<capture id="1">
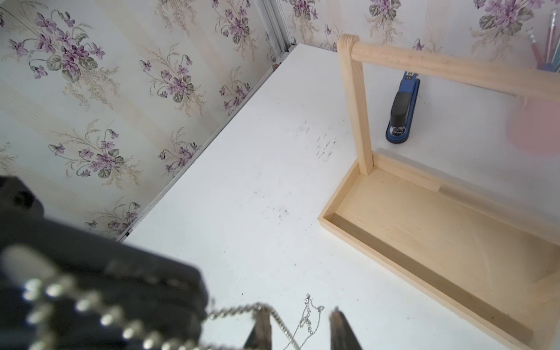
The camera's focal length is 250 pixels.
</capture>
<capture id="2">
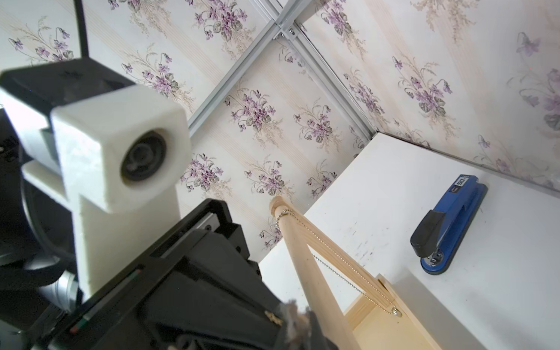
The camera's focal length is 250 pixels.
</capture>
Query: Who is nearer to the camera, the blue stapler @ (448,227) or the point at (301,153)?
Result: The blue stapler @ (448,227)
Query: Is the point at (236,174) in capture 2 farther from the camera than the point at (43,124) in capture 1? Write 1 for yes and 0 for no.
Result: 1
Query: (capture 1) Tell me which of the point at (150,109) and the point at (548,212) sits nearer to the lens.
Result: The point at (548,212)
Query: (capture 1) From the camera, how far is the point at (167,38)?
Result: 58.6 cm
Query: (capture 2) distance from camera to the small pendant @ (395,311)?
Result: 36.2 cm
